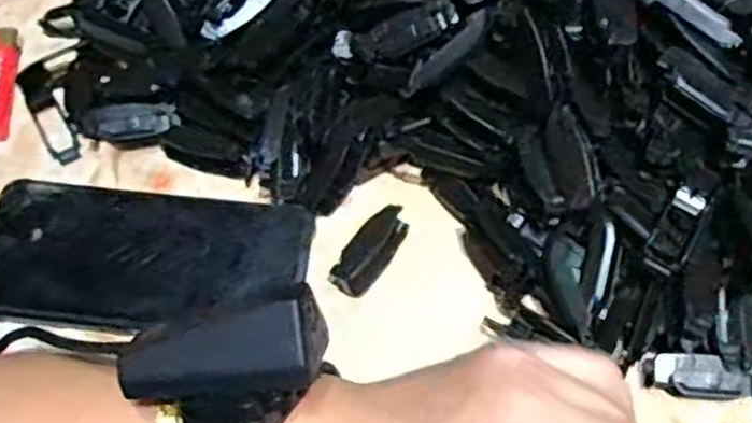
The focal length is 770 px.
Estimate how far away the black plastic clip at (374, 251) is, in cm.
38.1
